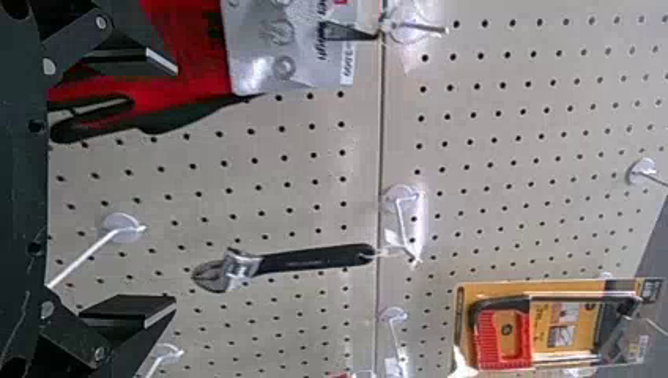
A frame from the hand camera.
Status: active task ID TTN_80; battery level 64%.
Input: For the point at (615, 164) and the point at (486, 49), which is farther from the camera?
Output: point at (615, 164)
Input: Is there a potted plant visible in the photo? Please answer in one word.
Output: No
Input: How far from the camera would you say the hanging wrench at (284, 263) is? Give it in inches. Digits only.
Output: 11.0
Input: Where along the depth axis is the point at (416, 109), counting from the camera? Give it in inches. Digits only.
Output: 13.5
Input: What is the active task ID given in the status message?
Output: The active task ID is TTN_80.
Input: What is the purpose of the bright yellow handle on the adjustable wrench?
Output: The wrench's handle is black, not yellow.
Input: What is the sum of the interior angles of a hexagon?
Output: 720 degrees
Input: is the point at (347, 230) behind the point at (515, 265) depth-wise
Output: no
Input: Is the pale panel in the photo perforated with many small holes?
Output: Yes, it is perforated.
